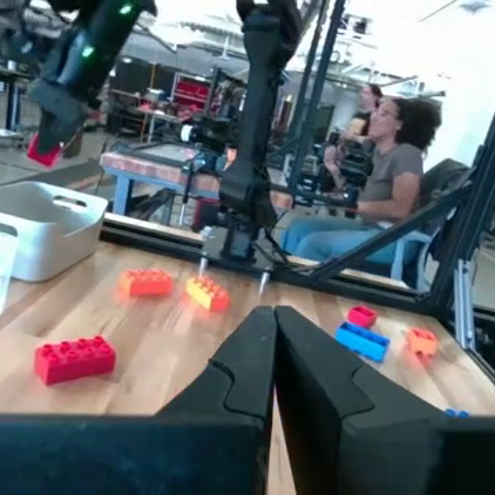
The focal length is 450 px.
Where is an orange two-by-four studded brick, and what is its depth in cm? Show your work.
Position in the image: (206, 293)
Edges: (190, 279), (226, 308)
Apparent size = √((226 − 190)² + (308 − 279)²) = 46 px
Real size ≈ 6.5 cm
Depth = focal length × real size / apparent size = 450 × 6.5 / 46 = 63.6 cm
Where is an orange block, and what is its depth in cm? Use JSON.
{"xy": [421, 337], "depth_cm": 63.1}
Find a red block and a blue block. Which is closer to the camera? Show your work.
Red block: pixel (69, 359), depth ≈ 39.6 cm
Blue block: pixel (356, 338), depth ≈ 57.8 cm
Compare the depths: 39.6 < 57.8
Closer: red block
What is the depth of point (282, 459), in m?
0.364
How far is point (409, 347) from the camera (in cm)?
63.6
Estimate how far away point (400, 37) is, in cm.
410.7
